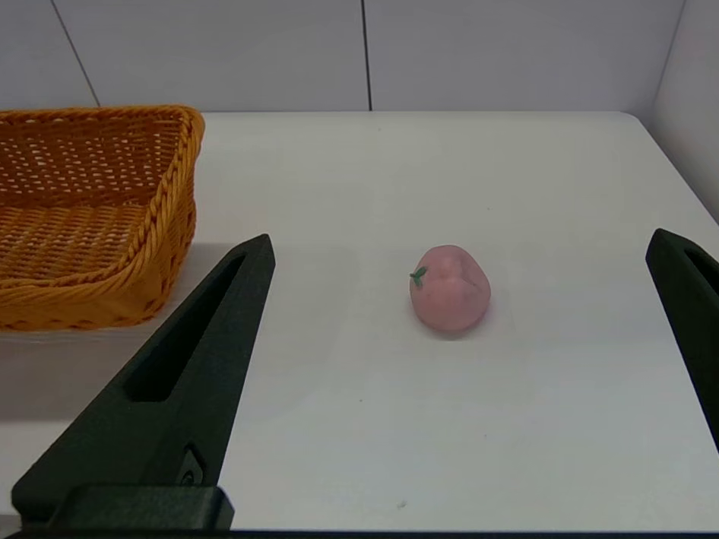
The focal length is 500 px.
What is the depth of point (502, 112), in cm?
81.0
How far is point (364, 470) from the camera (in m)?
0.369
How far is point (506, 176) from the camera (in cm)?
66.3
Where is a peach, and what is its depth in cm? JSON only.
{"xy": [450, 287], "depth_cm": 44.0}
